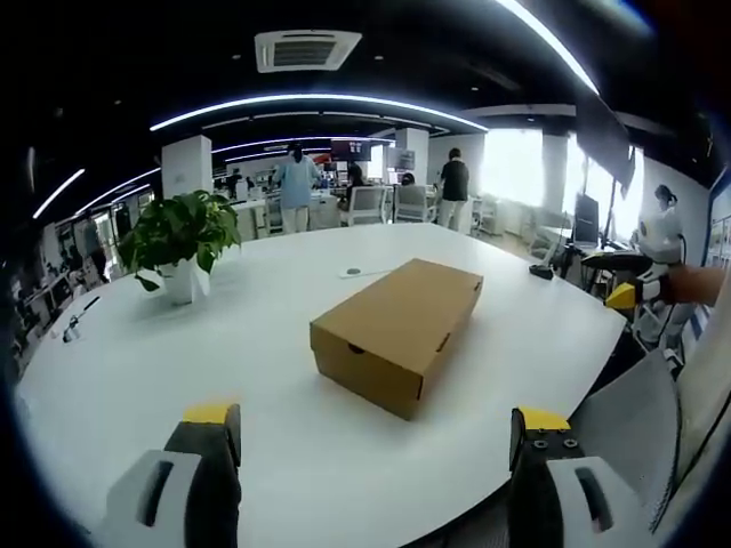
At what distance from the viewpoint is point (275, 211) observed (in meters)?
2.644

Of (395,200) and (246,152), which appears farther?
(246,152)

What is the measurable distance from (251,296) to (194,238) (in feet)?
0.695

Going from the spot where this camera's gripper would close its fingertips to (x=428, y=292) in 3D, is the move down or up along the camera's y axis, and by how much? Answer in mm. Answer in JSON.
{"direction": "up", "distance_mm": 59}

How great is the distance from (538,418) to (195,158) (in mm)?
5957

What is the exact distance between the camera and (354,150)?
2888 millimetres

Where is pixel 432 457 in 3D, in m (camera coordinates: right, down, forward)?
(0.063, 0.179, 0.224)

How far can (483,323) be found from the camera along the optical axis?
0.459 meters

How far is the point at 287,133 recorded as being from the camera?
4.844 meters

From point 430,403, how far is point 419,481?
0.113m

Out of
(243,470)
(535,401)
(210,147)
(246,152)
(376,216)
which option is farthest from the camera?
(246,152)

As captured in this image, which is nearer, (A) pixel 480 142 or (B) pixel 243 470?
(B) pixel 243 470

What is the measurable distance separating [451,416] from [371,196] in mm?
2686

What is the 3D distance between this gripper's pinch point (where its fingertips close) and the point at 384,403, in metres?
0.177

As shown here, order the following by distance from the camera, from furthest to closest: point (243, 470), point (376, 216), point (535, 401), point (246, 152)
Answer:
point (246, 152)
point (376, 216)
point (535, 401)
point (243, 470)

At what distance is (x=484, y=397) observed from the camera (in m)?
0.295

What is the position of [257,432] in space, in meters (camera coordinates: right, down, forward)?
(-0.149, 0.168, 0.241)

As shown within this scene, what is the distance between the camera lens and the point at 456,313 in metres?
0.320

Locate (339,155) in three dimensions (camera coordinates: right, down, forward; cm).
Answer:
(-50.5, -194.2, 285.1)

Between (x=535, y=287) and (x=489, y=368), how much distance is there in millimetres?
435

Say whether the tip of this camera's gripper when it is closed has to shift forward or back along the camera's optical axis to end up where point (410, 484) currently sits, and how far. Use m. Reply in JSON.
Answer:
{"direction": "forward", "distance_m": 0.071}

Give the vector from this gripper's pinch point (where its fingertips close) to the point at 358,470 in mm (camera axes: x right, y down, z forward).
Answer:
(-18, 135, 86)

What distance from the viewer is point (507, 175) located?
3.910 meters

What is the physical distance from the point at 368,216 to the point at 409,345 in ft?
8.766

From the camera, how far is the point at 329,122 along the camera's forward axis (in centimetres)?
461.4

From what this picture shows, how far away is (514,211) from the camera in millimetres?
3966
